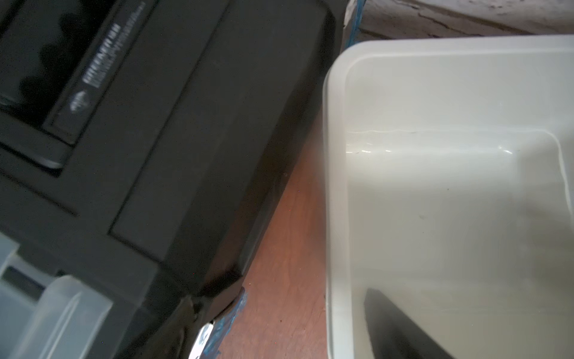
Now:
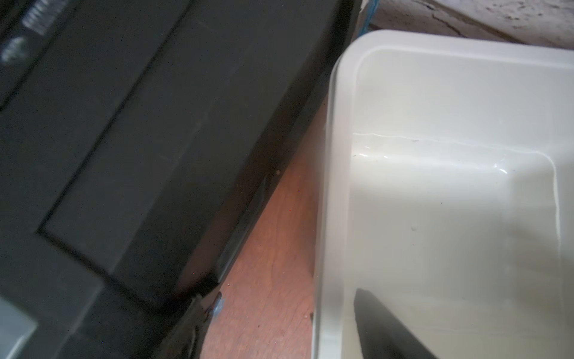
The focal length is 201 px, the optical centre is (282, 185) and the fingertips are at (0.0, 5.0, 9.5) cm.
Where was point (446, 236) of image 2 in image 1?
[456, 221]
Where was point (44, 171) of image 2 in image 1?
[108, 188]
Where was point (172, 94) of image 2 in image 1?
[197, 119]
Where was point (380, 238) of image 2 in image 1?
[388, 230]
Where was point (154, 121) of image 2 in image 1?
[185, 141]
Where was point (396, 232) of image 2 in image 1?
[404, 222]
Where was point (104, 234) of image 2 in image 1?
[155, 232]
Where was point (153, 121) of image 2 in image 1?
[184, 141]
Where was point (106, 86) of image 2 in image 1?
[147, 119]
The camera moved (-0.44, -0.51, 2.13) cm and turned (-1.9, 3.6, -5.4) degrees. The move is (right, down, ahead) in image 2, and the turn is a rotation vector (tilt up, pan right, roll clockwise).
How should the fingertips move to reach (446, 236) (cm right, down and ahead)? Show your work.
Same point in image 1: (456, 221)
Lens distortion: small
With the camera's turn undone = (456, 221) rotated by (1.9, -3.6, 5.4) degrees = (430, 227)
Shift in x = 430 - 446 = -16 px
Pixels from centre = 430 - 282 = 148 px
Depth = (focal length * move right - pixels from centre * move ahead) / shift = (201 * (-0.44) - 148 * 2.13) / (-16) = (-88.44 - 315.24) / (-16) = -403.68 / (-16) = 25.2 cm
Right of the camera ~ 20.6 cm
Down from the camera ~ 6.0 cm
From the fingertips = (right, down, depth) - fingertips = (20.6, 6.0, 25.2) - (0.0, 5.0, 9.5) = (20.6, 1.0, 15.7) cm
Would the fingertips close on that exact spot? no
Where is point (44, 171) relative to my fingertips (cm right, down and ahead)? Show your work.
Same point in image 1: (108, 188)
Lens distortion: small
With the camera's turn undone = (108, 188) rotated by (1.9, -3.6, 5.4) degrees = (85, 163)
Shift in x = 85 - 44 = 41 px
Pixels from centre = 85 - 282 = -197 px
Depth = (focal length * move right - pixels from centre * move ahead) / shift = (201 * (-0.44) - (-197) * 2.13) / 41 = (-88.44 - (-419.61)) / 41 = 331.17 / 41 = 8.1 cm
Right of the camera = (x - centre x) * depth / focal length = (44 - 282) * 8.1 / 201 = -9.6 cm
Down from the camera = (y - centre y) * depth / focal length = (171 - 185) * 8.1 / 201 = -0.6 cm
From the fingertips = (right, down, depth) - fingertips = (-9.6, -0.6, 8.1) - (0.0, 5.0, 9.5) = (-9.6, -5.6, -1.4) cm
Would the fingertips close on that exact spot? no
